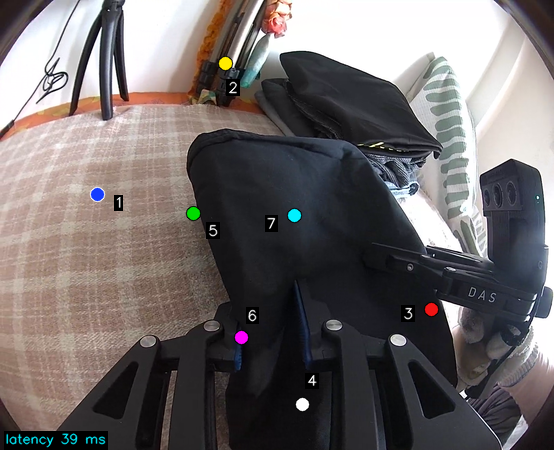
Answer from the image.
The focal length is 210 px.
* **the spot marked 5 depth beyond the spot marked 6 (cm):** 7.2
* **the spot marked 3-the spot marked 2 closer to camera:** spot marked 3
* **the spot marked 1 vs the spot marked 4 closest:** spot marked 4
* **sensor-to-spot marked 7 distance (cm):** 13.3
